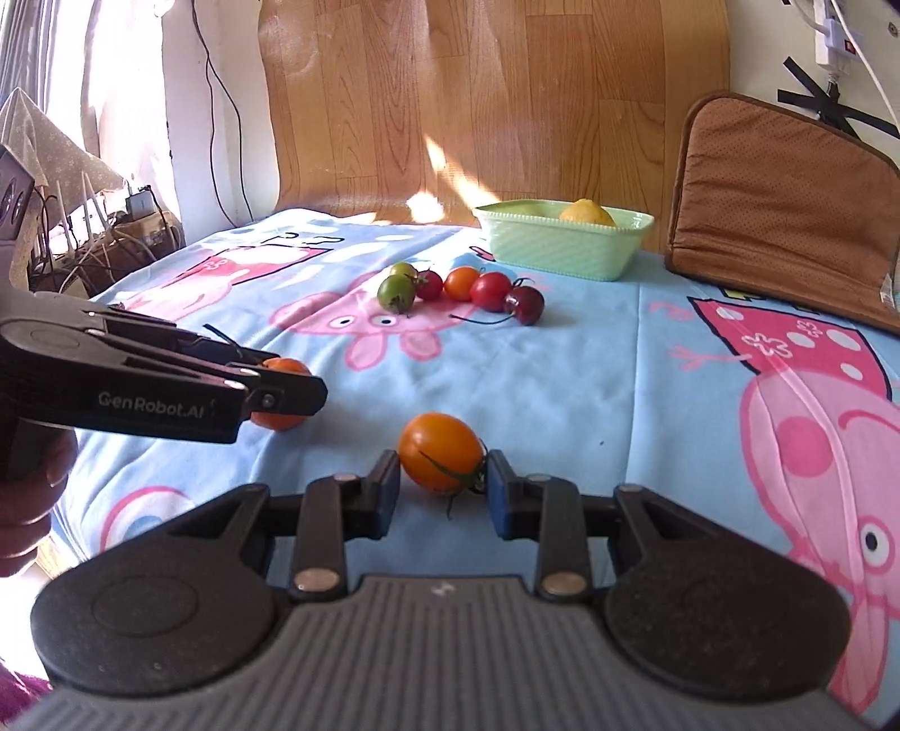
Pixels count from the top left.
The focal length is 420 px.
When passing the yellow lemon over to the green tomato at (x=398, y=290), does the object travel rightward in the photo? No
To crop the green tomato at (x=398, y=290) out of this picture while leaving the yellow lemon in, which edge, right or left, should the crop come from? Left
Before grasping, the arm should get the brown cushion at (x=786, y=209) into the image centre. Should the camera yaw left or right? Right
